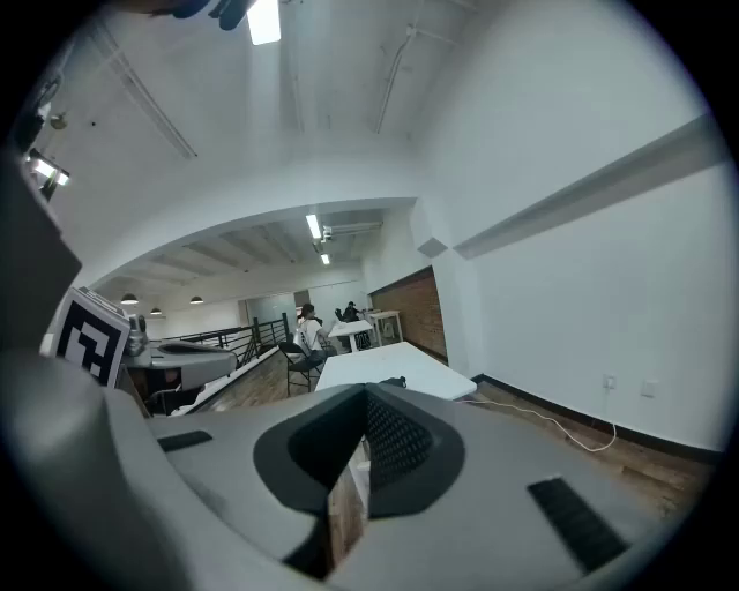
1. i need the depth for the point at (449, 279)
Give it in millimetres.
The z-distance from the camera to the point at (449, 279) is 1614mm.
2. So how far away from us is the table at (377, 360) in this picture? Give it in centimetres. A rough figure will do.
The depth of the table at (377, 360) is 99cm.
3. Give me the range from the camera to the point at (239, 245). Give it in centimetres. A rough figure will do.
Looking through the camera, the point at (239, 245) is about 288cm away.
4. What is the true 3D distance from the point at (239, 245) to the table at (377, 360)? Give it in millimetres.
The direct distance between the point at (239, 245) and the table at (377, 360) works out to 3503mm.
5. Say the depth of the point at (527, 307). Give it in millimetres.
The point at (527, 307) has a depth from the camera of 1020mm.
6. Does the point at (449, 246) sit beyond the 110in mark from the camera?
No.
